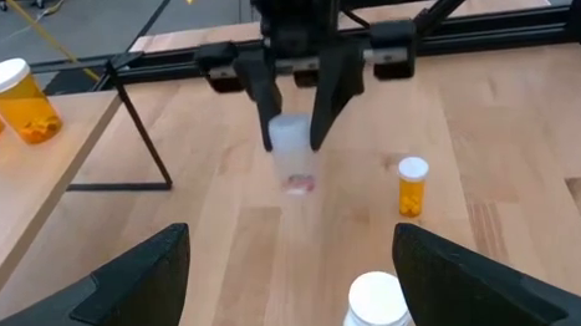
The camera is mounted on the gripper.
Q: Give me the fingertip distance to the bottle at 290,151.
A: The gap is 7.9 inches.
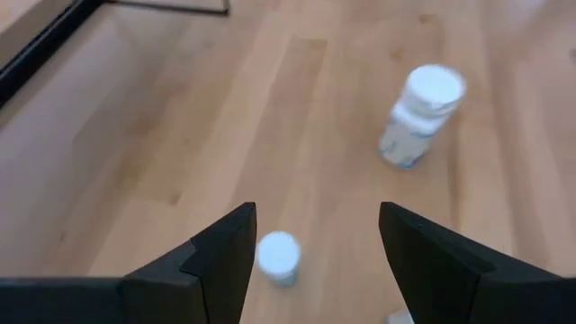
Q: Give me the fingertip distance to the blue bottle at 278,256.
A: The gap is 3.0 inches.
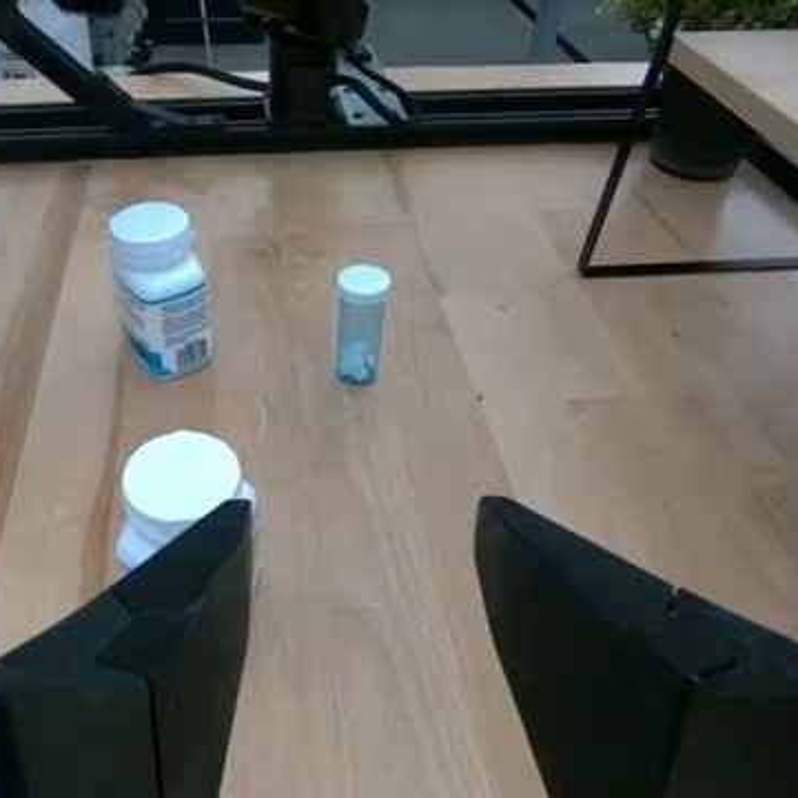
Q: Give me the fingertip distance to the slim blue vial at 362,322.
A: The gap is 10.4 inches.
